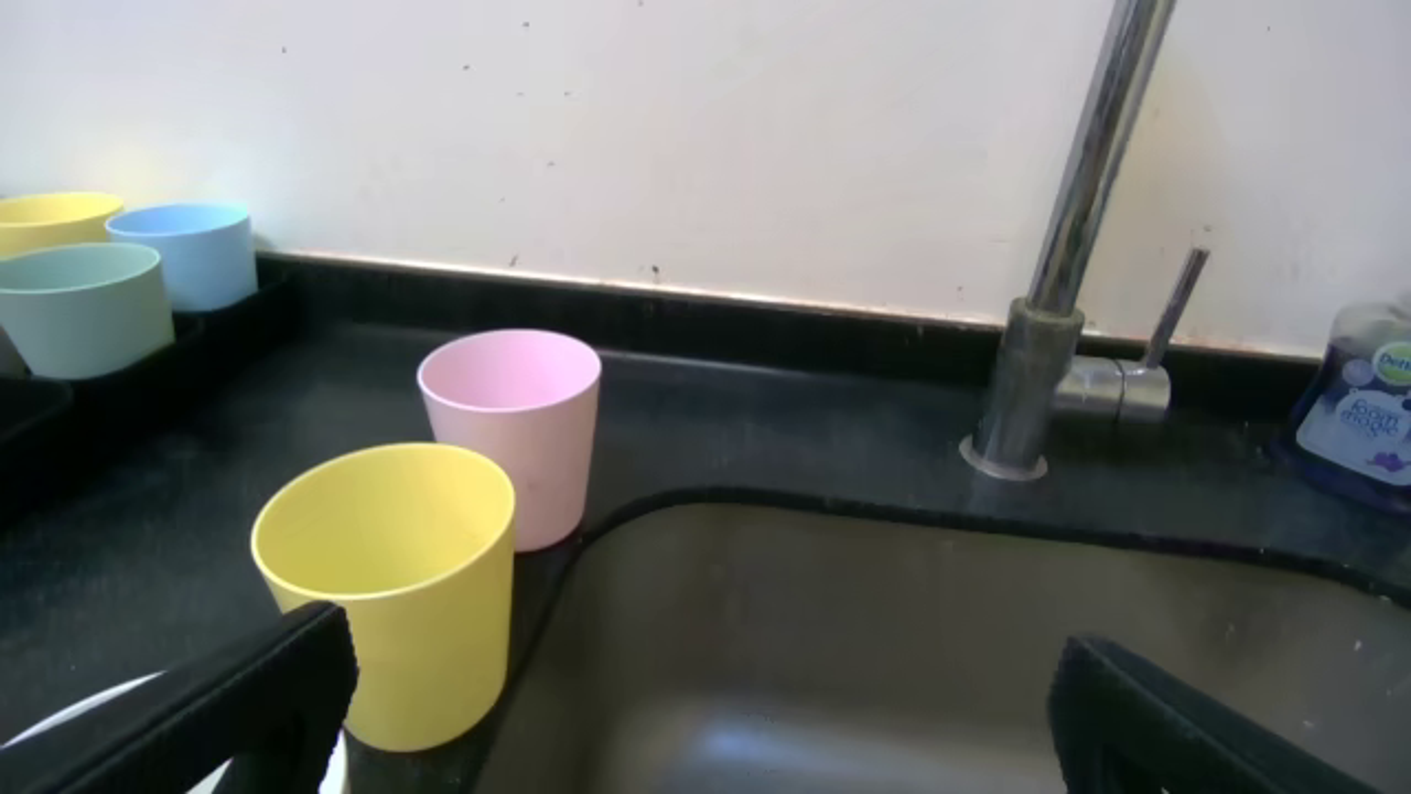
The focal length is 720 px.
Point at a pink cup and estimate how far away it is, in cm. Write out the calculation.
Location: (508, 382)
Opposite edges: (498, 332), (557, 540)
Apparent size = sqrt((557 - 498)^2 + (540 - 332)^2) = 216 px
Actual size: about 10.1 cm
Distance from the camera = focal length * actual size / apparent size = 720 * 10.1 / 216 = 33.7 cm
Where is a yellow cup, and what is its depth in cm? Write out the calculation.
Location: (384, 539)
Opposite edges: (347, 455), (484, 712)
Apparent size = sqrt((484 - 347)^2 + (712 - 455)^2) = 291 px
Actual size: about 10.2 cm
Distance from the camera = focal length * actual size / apparent size = 720 * 10.2 / 291 = 25.2 cm
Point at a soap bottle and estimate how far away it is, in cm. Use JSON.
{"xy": [1345, 442], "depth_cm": 41.7}
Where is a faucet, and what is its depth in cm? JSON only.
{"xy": [1046, 382], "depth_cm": 38.2}
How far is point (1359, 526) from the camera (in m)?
0.39
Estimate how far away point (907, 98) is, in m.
0.44
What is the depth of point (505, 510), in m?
0.24
